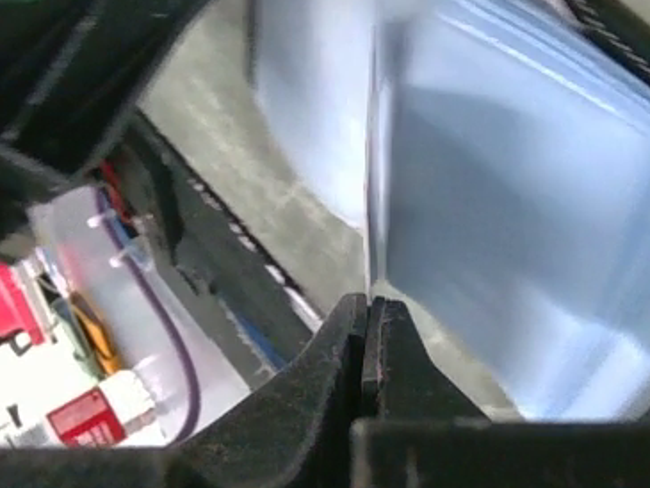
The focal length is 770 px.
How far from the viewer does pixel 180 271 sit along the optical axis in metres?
0.419

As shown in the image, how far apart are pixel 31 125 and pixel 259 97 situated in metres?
0.070

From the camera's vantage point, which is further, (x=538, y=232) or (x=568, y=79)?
(x=538, y=232)

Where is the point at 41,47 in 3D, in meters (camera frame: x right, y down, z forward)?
(-0.068, -0.048, 0.193)

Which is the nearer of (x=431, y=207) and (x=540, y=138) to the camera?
(x=540, y=138)

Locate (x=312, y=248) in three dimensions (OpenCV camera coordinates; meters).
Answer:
(-0.004, 0.001, 0.269)

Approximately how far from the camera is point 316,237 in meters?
0.263

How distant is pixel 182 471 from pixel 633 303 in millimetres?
115

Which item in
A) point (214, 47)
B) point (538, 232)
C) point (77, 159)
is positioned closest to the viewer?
point (538, 232)

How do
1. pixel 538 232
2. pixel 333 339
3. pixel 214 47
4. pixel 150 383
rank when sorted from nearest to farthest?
pixel 333 339 → pixel 538 232 → pixel 214 47 → pixel 150 383

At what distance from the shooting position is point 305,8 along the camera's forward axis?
190 millimetres

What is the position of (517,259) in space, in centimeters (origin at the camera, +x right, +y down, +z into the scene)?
(4.0, 0.3, 15.7)

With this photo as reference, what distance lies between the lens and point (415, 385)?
3.80 inches

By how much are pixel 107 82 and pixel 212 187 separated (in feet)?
0.411

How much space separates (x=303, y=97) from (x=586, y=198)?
96 millimetres

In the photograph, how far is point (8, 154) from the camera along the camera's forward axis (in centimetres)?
19.4

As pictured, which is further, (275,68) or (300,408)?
(275,68)

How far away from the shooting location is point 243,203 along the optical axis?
310 mm

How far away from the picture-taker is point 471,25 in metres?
0.140

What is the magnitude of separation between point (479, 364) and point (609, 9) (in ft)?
0.359

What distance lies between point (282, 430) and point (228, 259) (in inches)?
10.70

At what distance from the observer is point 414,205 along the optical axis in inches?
7.16

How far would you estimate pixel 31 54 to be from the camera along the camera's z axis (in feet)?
0.634
